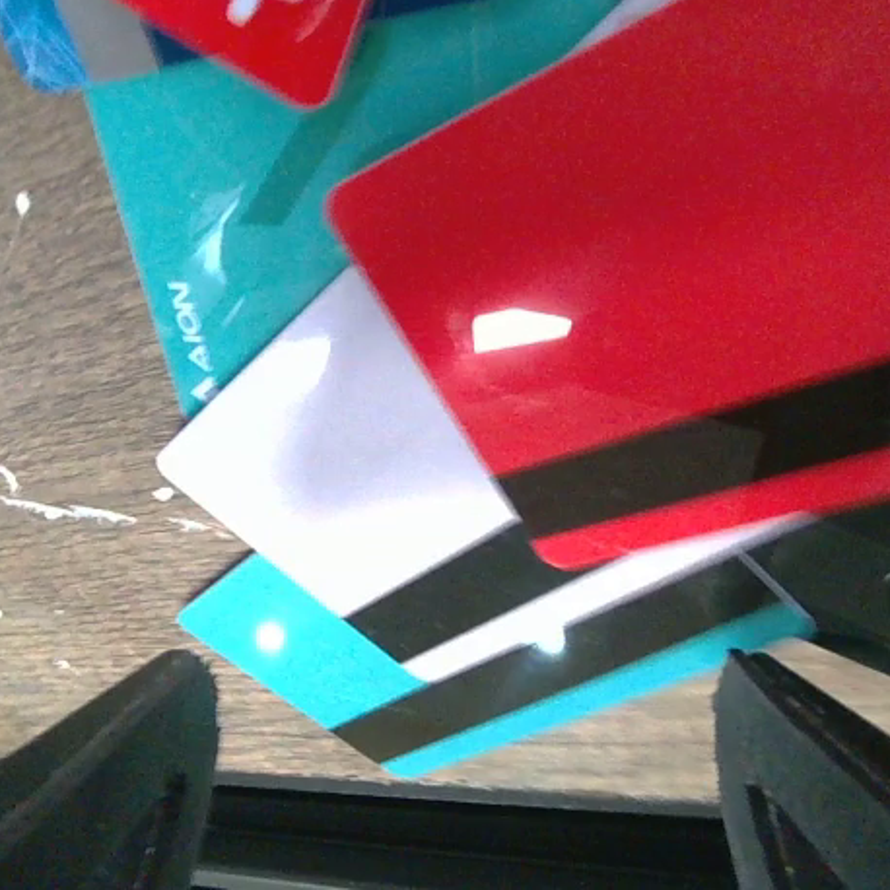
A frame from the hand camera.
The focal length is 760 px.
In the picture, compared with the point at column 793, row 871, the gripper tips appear higher.
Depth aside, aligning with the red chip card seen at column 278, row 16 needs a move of 0.017 metres to the left and 0.076 metres up.
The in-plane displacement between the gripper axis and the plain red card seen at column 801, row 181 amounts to 0.029 metres to the right and 0.063 metres up.
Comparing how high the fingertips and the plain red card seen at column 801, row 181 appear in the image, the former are lower.
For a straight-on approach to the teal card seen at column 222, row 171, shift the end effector 0.026 metres to the left and 0.062 metres up.
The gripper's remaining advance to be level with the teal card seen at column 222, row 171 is 0.012 metres.
